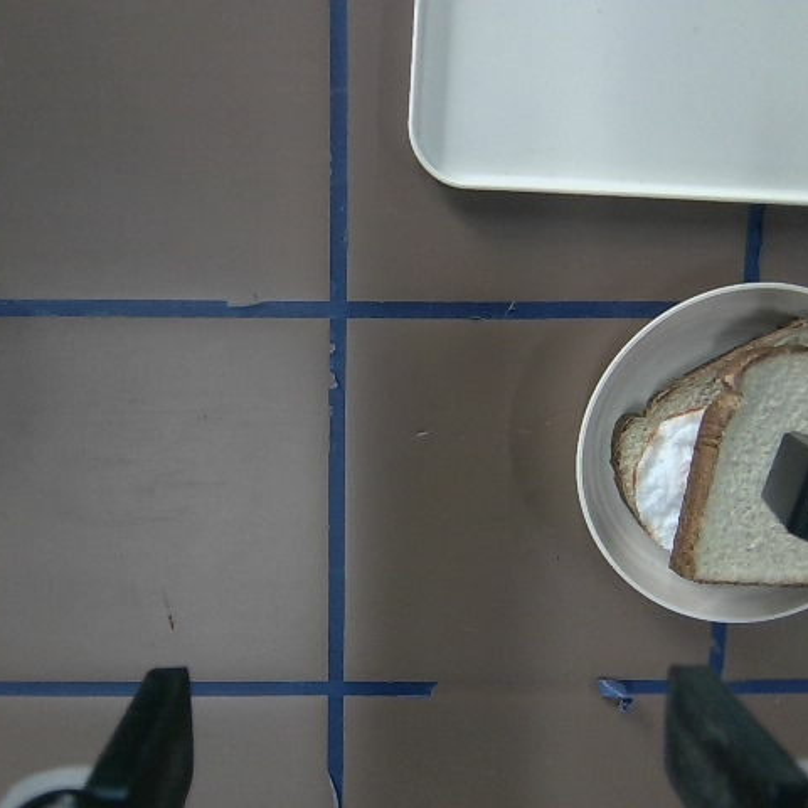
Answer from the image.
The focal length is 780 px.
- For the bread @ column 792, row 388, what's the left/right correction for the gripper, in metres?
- right 0.220 m
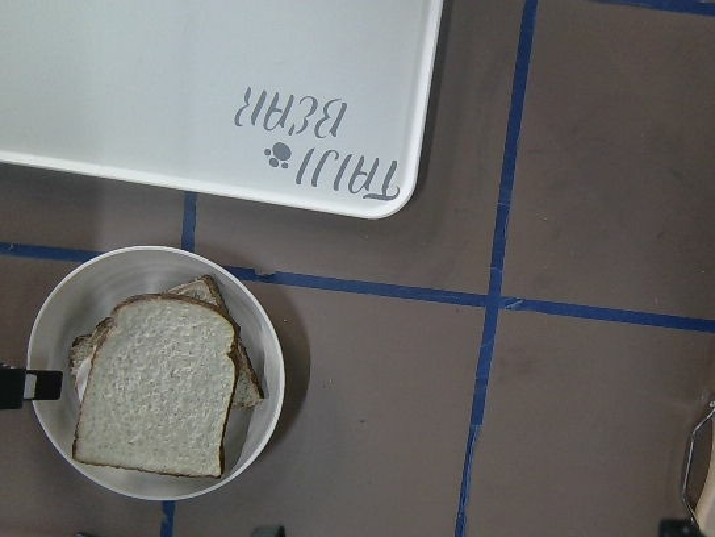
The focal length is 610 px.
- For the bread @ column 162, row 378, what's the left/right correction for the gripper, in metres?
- left 0.207 m
